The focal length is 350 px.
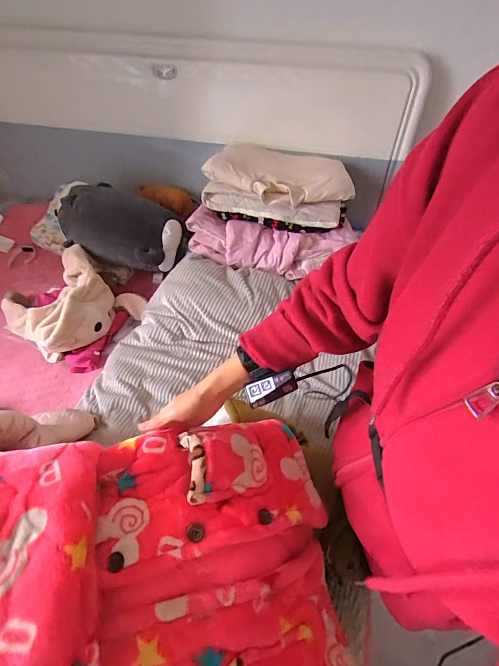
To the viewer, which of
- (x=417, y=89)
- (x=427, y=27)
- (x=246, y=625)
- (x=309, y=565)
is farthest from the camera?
(x=417, y=89)

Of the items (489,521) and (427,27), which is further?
(427,27)

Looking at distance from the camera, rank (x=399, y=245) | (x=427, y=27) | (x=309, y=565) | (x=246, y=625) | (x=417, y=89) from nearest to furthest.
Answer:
(x=399, y=245) → (x=246, y=625) → (x=309, y=565) → (x=427, y=27) → (x=417, y=89)

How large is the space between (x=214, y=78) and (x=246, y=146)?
25.6 cm

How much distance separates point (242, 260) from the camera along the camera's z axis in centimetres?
104.6

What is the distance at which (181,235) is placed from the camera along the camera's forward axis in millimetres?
1132

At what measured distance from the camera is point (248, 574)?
419 millimetres

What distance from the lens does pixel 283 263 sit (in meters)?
1.03

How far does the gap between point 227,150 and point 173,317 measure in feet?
1.75

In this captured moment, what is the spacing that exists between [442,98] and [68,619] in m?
1.43

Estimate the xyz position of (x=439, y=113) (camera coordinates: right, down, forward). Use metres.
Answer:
(0.583, -0.675, 1.071)

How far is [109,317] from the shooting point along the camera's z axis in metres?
1.04

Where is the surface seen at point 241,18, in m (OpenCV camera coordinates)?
(-0.021, -0.850, 0.941)

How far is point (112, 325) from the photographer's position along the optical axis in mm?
1049

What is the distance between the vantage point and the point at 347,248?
1.363ft

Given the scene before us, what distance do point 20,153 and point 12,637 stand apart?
1.45 m

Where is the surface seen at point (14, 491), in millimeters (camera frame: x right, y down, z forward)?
(-256, 172, 380)

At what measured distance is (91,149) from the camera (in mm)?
1263

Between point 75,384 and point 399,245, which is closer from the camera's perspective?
point 399,245

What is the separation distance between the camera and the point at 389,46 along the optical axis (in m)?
0.91

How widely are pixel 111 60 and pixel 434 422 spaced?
4.208 ft

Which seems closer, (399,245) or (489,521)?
(489,521)

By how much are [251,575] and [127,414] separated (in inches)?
20.63
